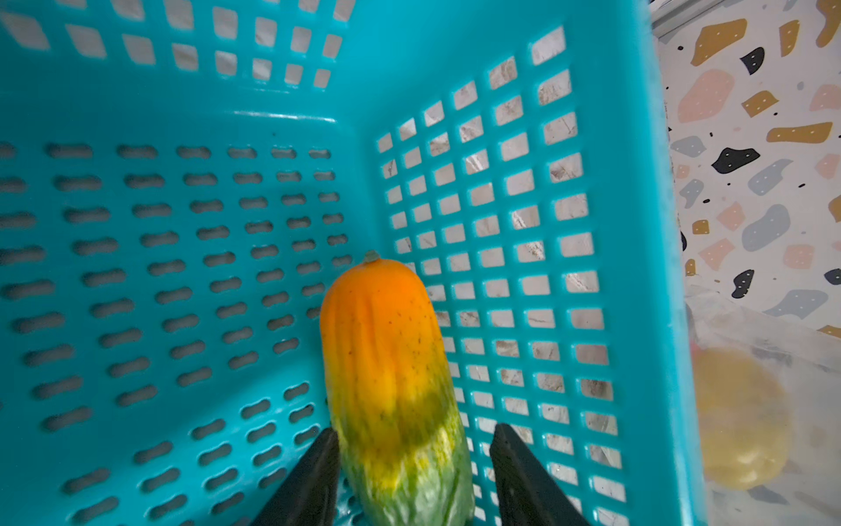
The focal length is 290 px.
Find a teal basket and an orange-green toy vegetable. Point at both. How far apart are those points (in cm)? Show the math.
Teal basket: at (181, 114), depth ≈ 10.3 cm
Orange-green toy vegetable: at (386, 354), depth ≈ 9.4 cm
Offset in the image plane ≈ 10.5 cm
Depth offset = 10.3 - 9.4 = 0.9 cm
Total distance = √(offset in the image plane² + depth offset²) = √(10.5² + 0.9²) = 10.5 cm
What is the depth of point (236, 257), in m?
0.110
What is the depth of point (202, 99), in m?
0.104
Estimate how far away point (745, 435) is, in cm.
20.9
